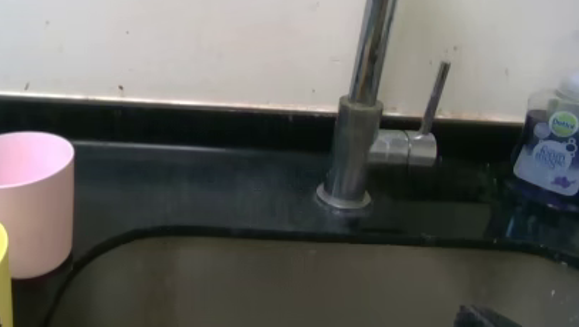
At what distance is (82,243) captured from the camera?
318 mm

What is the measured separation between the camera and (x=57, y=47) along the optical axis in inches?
16.54

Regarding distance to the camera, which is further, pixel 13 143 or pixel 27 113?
pixel 27 113

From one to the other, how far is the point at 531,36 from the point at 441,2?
9.6 cm

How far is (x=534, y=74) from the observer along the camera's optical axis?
1.607ft

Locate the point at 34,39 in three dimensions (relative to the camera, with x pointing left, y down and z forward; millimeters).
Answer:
(243, -119, 414)

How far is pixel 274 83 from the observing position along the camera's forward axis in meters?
0.461

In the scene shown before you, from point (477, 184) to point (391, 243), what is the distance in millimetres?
139

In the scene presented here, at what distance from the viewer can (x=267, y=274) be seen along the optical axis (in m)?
0.334

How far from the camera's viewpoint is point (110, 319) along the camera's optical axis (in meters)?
0.307

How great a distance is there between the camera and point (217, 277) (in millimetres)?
329

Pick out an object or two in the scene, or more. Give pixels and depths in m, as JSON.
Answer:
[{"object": "pink cup", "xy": [14, 202], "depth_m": 0.247}, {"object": "soap bottle", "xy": [575, 137], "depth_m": 0.419}, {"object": "tap", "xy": [375, 63], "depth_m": 0.353}]

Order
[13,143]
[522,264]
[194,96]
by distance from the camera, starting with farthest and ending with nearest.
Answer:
[194,96] → [522,264] → [13,143]

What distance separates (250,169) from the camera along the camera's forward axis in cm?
43.0

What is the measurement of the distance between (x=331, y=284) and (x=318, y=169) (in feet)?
0.429

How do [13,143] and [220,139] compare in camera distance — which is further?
[220,139]

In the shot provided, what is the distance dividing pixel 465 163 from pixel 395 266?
0.597 ft

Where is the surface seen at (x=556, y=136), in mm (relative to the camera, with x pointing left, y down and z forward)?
(-223, -23, 425)
